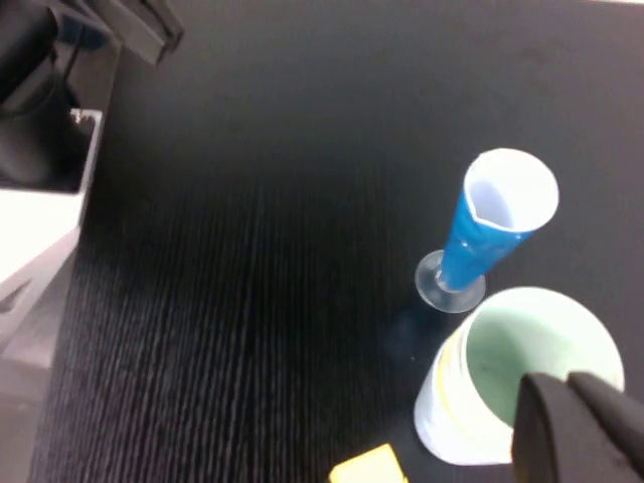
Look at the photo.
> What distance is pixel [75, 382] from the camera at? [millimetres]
I'd say 389 millimetres.
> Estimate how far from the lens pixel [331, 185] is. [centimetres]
Somewhere near 47.8 centimetres.
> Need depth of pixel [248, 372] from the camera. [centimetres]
Depth: 40.2 centimetres.
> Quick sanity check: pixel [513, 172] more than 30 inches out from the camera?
No
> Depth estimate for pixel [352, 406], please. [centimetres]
About 40.1 centimetres.
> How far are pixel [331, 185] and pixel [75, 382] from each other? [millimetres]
Looks like 231 millimetres.
